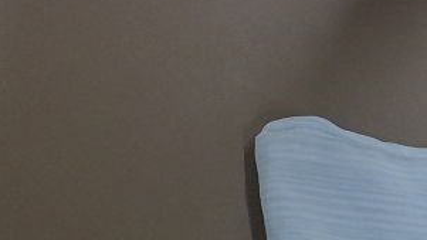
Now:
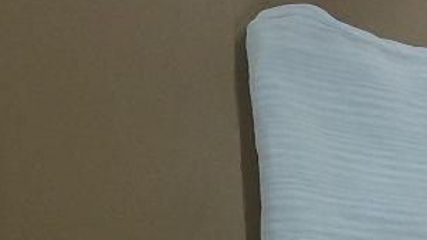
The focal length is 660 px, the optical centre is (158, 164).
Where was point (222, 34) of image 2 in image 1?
[232, 147]
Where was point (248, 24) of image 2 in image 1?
[257, 136]
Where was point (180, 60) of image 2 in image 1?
[194, 175]
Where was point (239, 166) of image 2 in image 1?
out of view
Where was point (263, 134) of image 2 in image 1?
out of view
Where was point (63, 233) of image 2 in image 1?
out of view
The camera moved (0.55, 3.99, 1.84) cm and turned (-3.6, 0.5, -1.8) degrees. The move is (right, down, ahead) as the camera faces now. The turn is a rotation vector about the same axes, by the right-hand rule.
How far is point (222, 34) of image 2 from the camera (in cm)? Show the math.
Same point in image 1: (232, 147)
Lens distortion: small
Corrected for the turn = (232, 147) rotated by (3.6, -0.5, 1.8) degrees = (228, 108)
Parallax in y = 108 - 34 = 74 px
Pixels from centre = 108 - 164 = -56 px
Depth = (focal length * move down - pixels from centre * move ahead) / parallax = (660 * 3.99 - (-56) * 1.84) / 74 = (2633.4 - (-103.04)) / 74 = 2736.44 / 74 = 37.0 cm
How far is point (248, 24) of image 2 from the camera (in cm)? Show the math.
Same point in image 1: (257, 136)
Lens distortion: small
Corrected for the turn = (257, 136) rotated by (3.6, -0.5, 1.8) degrees = (253, 97)
Parallax in y = 97 - 24 = 73 px
Pixels from centre = 97 - 164 = -67 px
Depth = (focal length * move down - pixels from centre * move ahead) / parallax = (660 * 3.99 - (-67) * 1.84) / 73 = (2633.4 - (-123.28)) / 73 = 2756.68 / 73 = 37.8 cm
